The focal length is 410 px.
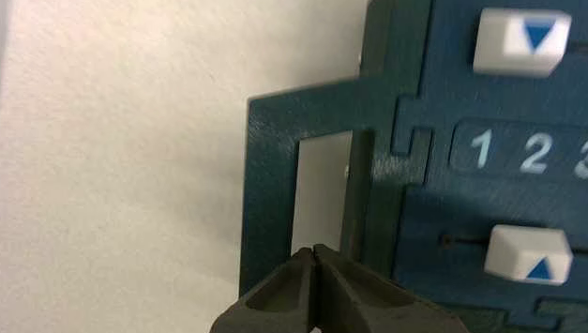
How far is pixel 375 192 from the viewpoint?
12.3 cm

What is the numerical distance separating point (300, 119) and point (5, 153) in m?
0.20

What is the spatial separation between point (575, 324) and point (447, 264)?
0.04 metres

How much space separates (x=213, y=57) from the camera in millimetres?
204

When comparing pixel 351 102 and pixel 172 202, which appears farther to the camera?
pixel 172 202

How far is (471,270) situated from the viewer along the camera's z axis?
12.4 cm

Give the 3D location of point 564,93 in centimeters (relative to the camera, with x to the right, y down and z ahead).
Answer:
(7.4, -2.0, 11.4)

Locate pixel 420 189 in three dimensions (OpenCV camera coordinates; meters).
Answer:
(0.038, 0.007, 0.122)

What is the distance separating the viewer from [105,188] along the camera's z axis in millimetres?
221

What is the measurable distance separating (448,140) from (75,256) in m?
0.21

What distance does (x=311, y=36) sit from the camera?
19.9 cm

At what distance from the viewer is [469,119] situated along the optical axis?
11.7 centimetres

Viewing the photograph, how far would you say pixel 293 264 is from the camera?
11.4 cm

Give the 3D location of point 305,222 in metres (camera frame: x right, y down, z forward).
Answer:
(0.006, 0.031, 0.221)

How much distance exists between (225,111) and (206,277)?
0.09m

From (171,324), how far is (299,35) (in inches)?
7.02

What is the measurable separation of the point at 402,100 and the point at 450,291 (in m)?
0.06

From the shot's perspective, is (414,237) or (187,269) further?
(187,269)

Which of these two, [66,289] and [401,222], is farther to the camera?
[66,289]

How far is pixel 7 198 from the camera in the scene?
0.755 ft

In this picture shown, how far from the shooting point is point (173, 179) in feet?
0.71
